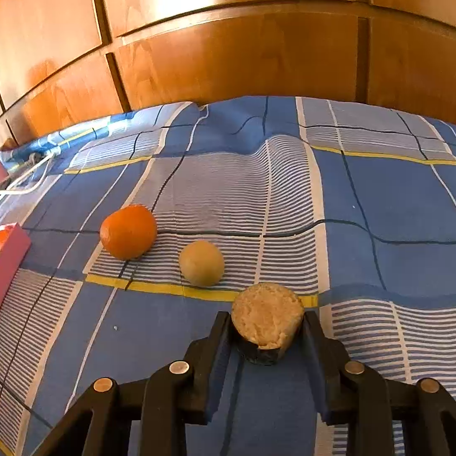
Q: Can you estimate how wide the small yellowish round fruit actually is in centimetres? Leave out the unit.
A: 2.6
